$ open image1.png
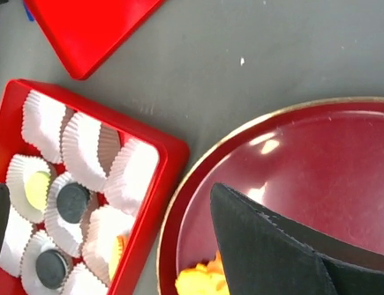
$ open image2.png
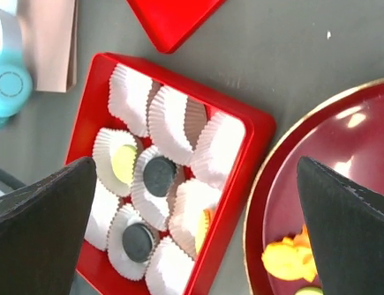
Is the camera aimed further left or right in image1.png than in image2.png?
right

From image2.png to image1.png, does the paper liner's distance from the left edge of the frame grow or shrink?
shrink

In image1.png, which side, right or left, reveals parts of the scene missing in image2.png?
right

